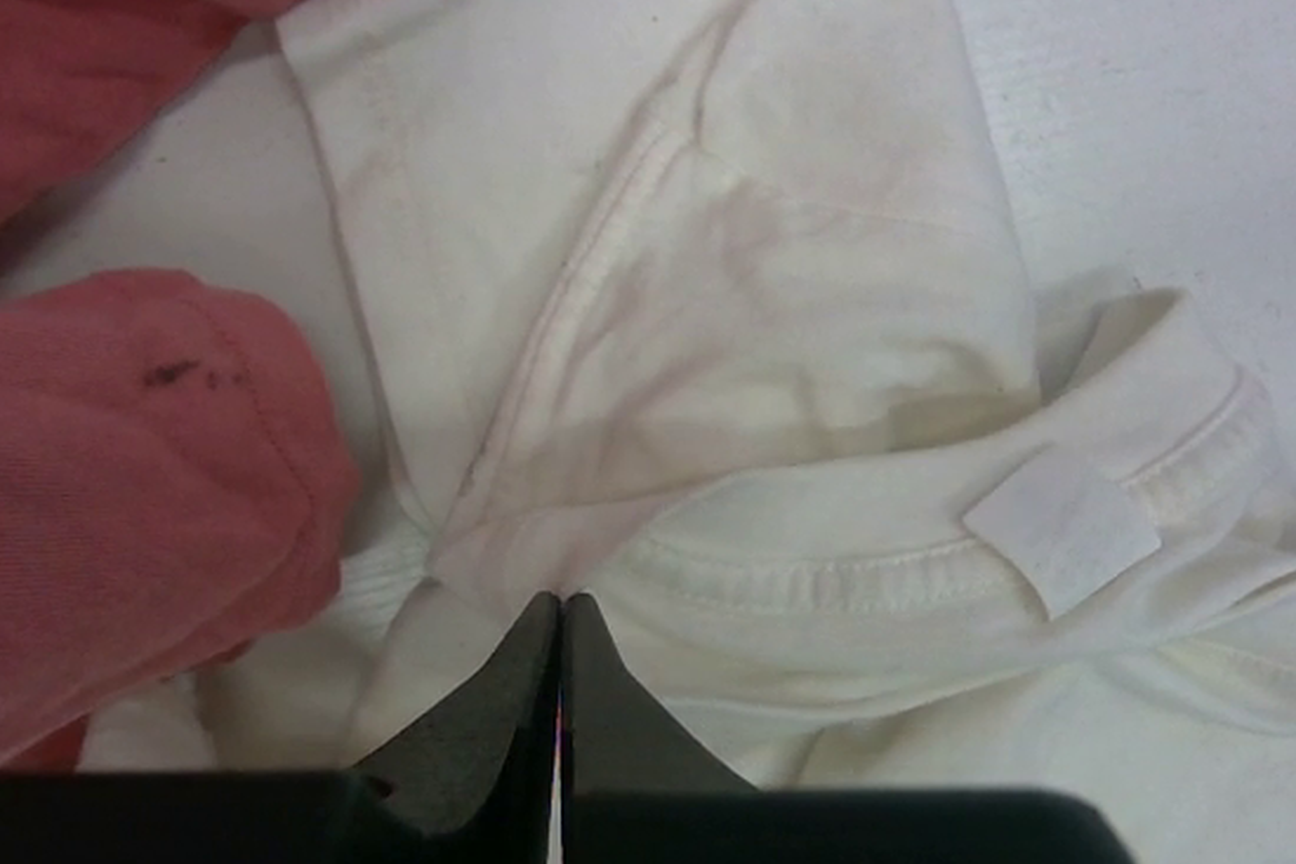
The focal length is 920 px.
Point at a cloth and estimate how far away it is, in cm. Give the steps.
Position in the image: (696, 307)
Opposite edges: (401, 499), (1290, 499)
Size in pixels = 1290 - 401 = 889 px
Real size ~ 19.9 cm
Distance from the camera = focal length * real size / size in pixels = 920 * 19.9 / 889 = 20.6 cm
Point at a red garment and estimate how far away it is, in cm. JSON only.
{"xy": [95, 476], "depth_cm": 13.0}
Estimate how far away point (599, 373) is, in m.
0.193
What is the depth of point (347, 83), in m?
0.203
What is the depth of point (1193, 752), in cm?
20.1
